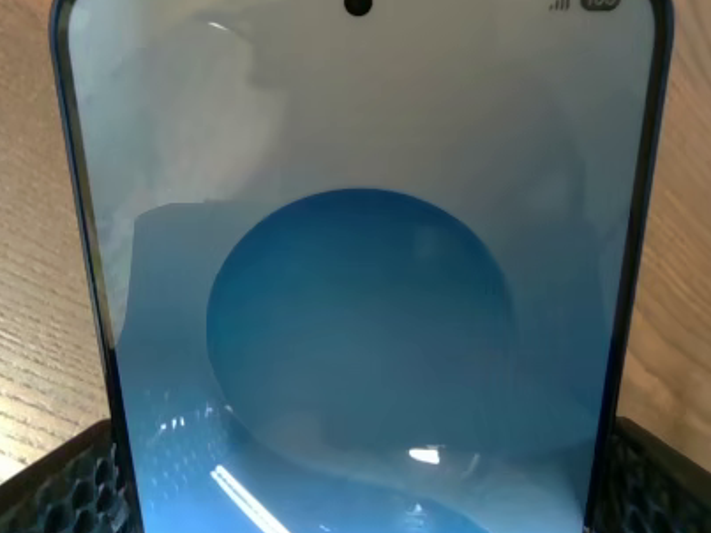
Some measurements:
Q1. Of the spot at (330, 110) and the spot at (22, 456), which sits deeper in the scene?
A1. The farther one is the spot at (22, 456).

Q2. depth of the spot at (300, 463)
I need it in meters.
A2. 0.090 meters, roughly.

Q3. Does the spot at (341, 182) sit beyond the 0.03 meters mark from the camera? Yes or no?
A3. Yes.

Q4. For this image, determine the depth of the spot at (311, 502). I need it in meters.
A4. The spot at (311, 502) sits about 0.092 meters away.

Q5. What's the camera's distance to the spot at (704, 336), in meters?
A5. Roughly 0.436 meters.

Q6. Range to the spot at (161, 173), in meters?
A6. I'd estimate 0.078 meters.

